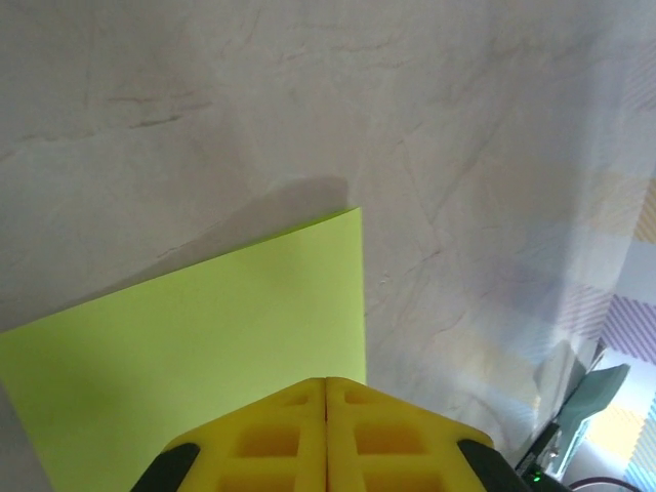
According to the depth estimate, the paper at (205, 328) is 10 cm from the camera.
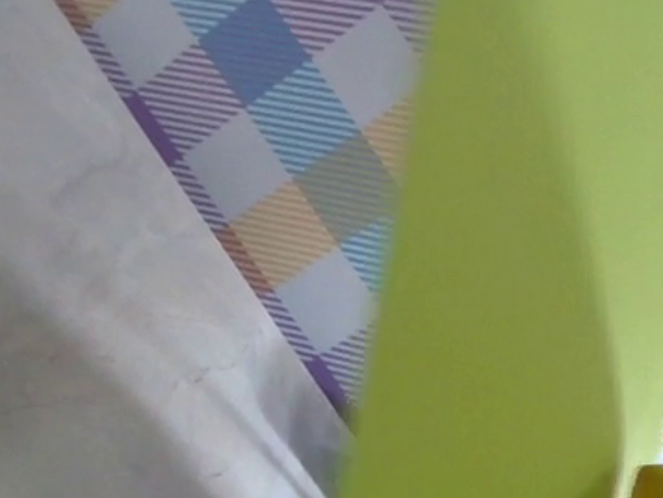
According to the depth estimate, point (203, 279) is 64 cm from the camera.
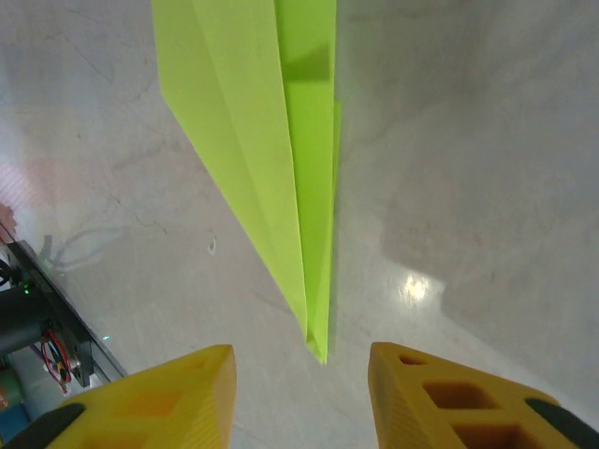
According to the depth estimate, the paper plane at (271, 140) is 12 cm from the camera.
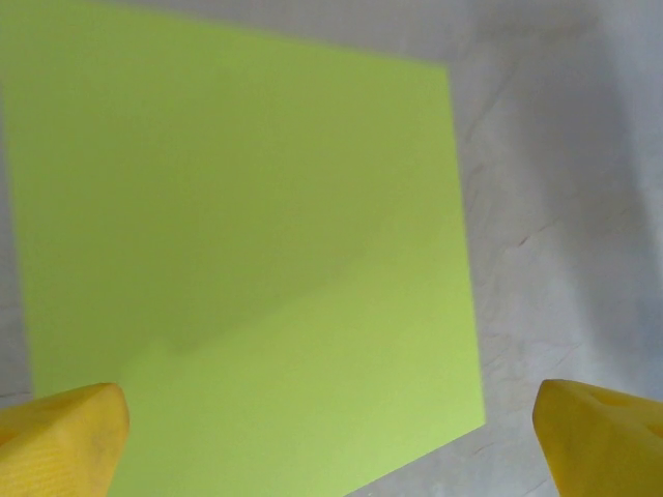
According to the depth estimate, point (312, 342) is 16 cm from the camera.
